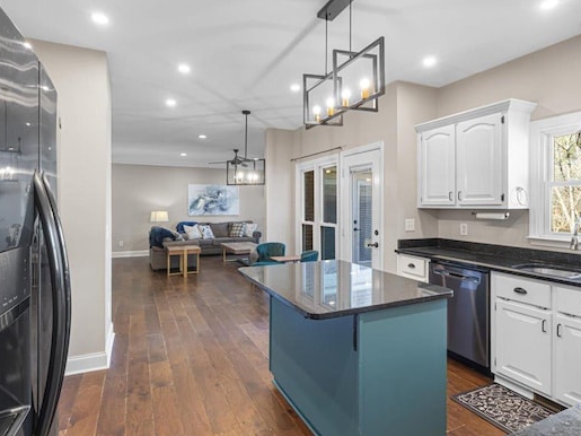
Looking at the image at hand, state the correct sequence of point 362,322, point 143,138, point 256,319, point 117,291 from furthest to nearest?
point 143,138
point 117,291
point 256,319
point 362,322

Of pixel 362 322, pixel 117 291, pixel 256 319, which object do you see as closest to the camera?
pixel 362 322

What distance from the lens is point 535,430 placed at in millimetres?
684

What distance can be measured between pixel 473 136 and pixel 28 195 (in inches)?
132

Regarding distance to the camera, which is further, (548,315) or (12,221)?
(548,315)

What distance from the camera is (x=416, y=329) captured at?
5.88 ft

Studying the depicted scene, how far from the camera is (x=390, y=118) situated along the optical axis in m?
3.85

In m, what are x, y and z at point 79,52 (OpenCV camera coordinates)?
(-1.80, -1.41, 3.01)

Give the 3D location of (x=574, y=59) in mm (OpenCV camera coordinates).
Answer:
(2285, -1272, 2758)

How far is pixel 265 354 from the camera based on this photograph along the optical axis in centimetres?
331

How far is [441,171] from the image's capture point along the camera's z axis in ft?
11.5

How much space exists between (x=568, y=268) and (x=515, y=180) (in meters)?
0.81

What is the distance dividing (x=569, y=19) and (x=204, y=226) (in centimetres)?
875

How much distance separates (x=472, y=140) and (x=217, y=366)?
309cm

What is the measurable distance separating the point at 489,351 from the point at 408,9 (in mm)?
2693

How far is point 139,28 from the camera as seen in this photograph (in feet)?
9.03

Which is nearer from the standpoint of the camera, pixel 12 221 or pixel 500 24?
pixel 12 221

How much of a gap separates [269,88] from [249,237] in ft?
20.3

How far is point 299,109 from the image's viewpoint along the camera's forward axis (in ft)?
16.2

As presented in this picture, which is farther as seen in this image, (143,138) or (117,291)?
(143,138)

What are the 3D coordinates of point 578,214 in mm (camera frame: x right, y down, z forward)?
(2386, -32, 2835)

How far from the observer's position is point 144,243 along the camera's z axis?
9.95 metres

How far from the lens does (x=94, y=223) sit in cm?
302
